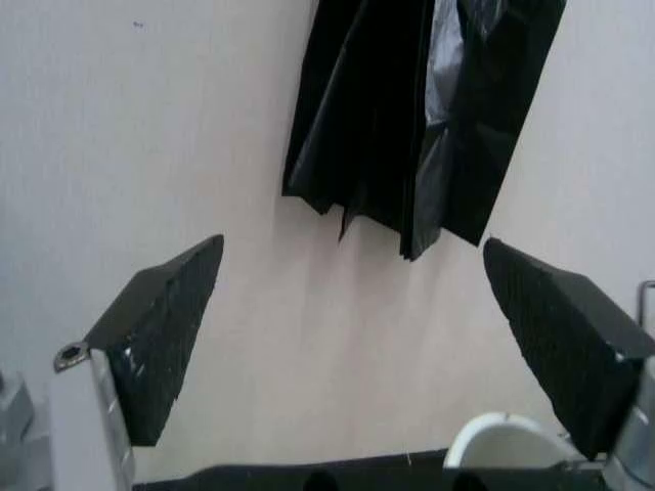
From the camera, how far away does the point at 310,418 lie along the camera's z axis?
53.0cm

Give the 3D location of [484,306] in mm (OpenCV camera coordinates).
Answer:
(284, 77, 598)

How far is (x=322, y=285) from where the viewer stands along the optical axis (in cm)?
45.8

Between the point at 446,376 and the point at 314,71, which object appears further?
the point at 446,376

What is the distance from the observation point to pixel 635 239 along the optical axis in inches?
27.75

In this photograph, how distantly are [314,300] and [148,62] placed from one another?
28.3 cm

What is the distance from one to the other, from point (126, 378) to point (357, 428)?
560mm

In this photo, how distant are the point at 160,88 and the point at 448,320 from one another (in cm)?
50.0

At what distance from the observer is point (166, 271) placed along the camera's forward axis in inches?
3.60

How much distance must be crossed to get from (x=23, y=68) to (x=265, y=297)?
28.5 cm

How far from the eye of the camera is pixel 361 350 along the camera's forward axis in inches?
20.57

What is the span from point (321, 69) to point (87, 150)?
232 millimetres

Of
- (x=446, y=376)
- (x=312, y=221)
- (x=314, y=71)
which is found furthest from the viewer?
(x=446, y=376)

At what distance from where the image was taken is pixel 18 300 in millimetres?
328

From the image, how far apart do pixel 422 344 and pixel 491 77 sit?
1.085 feet

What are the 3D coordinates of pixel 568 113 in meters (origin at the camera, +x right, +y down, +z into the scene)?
(0.375, -0.160, 0.513)

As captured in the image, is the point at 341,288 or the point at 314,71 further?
the point at 341,288

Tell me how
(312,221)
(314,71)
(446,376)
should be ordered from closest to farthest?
(314,71) < (312,221) < (446,376)

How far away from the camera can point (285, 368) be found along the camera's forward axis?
47.9 cm

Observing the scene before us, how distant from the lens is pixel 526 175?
0.53 meters

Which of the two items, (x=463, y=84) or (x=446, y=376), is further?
(x=446, y=376)

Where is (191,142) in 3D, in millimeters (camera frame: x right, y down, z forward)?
(-140, -83, 339)

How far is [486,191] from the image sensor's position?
43.7cm
